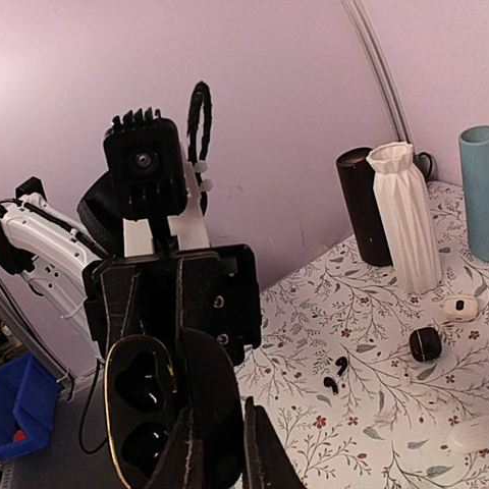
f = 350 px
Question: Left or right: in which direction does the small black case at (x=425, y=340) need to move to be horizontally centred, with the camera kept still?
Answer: left

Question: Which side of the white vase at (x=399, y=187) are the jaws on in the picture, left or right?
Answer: left

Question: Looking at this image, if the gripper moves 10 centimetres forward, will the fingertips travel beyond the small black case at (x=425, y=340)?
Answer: no

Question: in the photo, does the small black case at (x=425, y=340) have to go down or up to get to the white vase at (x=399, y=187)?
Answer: up

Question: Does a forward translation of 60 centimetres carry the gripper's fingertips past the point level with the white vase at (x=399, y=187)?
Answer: yes

